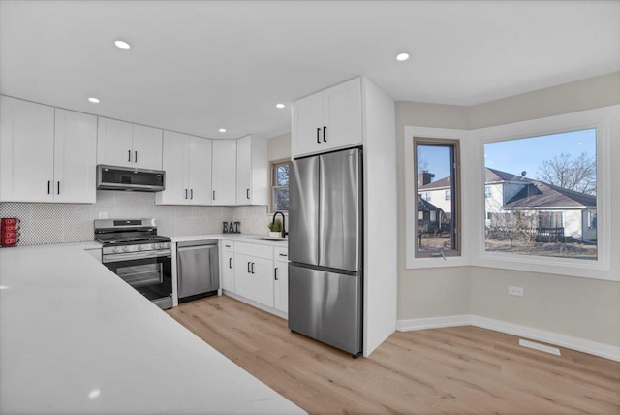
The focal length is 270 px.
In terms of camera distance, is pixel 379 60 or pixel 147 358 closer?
pixel 147 358

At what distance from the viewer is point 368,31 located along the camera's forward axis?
6.10 ft

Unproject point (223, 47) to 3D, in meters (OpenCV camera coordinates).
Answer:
(-0.64, -1.19, 2.02)

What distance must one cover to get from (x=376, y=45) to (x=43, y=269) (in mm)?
2572

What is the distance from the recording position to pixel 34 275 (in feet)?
4.48

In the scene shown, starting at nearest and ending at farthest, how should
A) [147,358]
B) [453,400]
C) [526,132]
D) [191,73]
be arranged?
1. [147,358]
2. [453,400]
3. [191,73]
4. [526,132]

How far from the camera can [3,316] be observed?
2.57ft

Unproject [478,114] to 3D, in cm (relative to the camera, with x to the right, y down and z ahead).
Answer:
(194, -107, 314)

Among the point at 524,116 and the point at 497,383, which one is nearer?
the point at 497,383

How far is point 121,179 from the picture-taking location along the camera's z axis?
11.3ft

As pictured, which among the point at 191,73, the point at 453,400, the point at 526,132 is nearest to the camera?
the point at 453,400

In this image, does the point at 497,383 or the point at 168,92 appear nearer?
the point at 497,383

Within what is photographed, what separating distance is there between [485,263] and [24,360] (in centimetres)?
365

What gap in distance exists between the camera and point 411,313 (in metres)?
3.06

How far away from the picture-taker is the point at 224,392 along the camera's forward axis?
0.45 metres

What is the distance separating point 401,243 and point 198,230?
11.0ft

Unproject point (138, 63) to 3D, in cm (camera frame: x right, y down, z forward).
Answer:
(-140, -117, 221)

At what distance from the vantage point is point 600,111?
2510 millimetres

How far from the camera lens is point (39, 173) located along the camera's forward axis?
2.95 meters

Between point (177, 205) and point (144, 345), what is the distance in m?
4.03

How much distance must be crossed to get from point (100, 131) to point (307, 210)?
281cm

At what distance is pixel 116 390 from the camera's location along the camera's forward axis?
0.45 metres

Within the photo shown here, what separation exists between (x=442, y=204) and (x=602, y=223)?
136 centimetres
